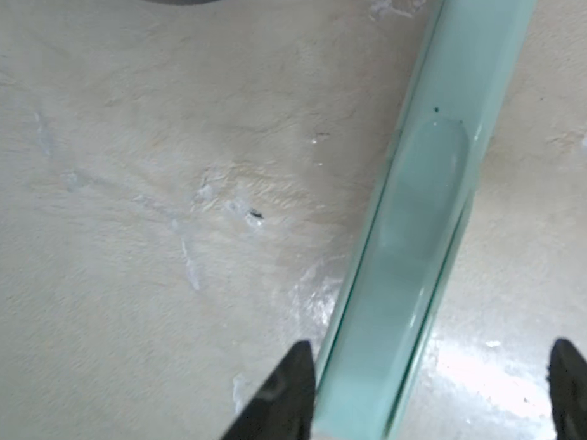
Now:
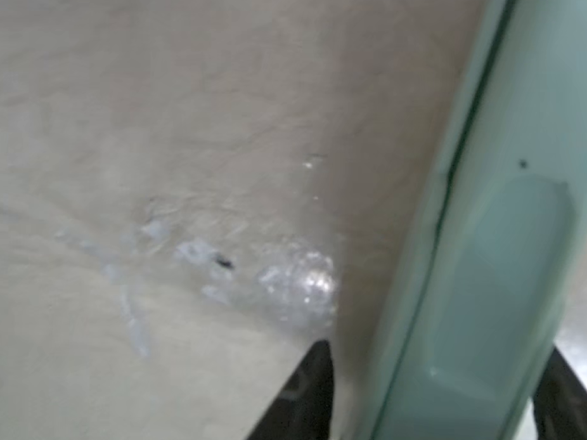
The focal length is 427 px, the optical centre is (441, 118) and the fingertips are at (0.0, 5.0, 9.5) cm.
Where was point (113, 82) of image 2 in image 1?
[182, 88]
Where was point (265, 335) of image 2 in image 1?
[285, 269]
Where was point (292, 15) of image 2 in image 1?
[305, 38]
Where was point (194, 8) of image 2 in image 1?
[239, 36]
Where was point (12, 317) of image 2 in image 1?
[101, 262]
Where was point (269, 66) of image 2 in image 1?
[289, 73]
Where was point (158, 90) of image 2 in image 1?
[213, 92]
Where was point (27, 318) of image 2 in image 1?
[112, 263]
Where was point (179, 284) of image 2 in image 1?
[223, 232]
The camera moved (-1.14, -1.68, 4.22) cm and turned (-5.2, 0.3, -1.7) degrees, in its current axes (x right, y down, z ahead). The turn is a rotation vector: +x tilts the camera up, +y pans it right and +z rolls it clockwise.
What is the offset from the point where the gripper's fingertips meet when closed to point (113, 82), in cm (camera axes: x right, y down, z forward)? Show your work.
In image 1: (182, 88)
Lens distortion: small
Corrected for the turn = (182, 88) rotated by (5.2, -0.3, 1.7) degrees = (178, 41)
Disparity in x = 178 - 113 = 65 px
Pixels from centre = 178 - 441 = -263 px
Depth = (focal length · move right - pixels from centre · move ahead) / disparity = (427 · (-1.14) - (-263) · 4.22) / 65 = (-486.78 - (-1109.86)) / 65 = 623.08 / 65 = 9.6 cm
Right of the camera = (x - centre x) · depth / focal length = (113 - 441) · 9.6 / 427 = -7.4 cm
Down from the camera = (y - centre y) · depth / focal length = (82 - 118) · 9.6 / 427 = -0.8 cm
Offset = (right, down, depth) - fingertips = (-7.4, -0.8, 9.6) - (0.0, 5.0, 9.5) = (-7.4, -5.8, 0.1) cm
Between the fingers? no
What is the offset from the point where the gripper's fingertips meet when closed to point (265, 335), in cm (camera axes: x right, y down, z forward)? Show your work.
In image 1: (285, 269)
Lens distortion: small
Corrected for the turn = (285, 269) rotated by (5.2, -0.3, 1.7) degrees = (283, 222)
Disparity in y = 222 - 335 = -113 px
Pixels from centre = 222 - 118 = 104 px
Depth = (focal length · move down - pixels from centre · move ahead) / disparity = (427 · (-1.68) - 104 · 4.22) / (-113) = (-717.36 - 438.88) / (-113) = -1156.24 / (-113) = 10.2 cm
Right of the camera ≈ -4.3 cm
Down from the camera ≈ 4.9 cm
Offset = (right, down, depth) - fingertips = (-4.3, 4.9, 10.2) - (0.0, 5.0, 9.5) = (-4.3, -0.1, 0.7) cm
Between the fingers? maybe
